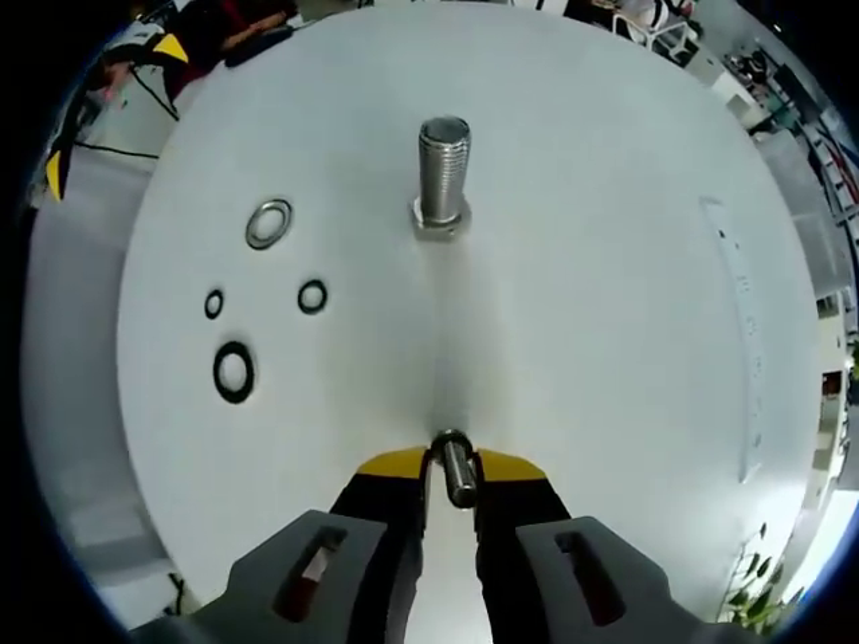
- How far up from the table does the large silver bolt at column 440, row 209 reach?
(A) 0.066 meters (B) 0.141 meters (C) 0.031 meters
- A
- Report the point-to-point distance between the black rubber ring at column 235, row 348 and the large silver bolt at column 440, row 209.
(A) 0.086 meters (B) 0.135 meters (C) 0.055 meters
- B
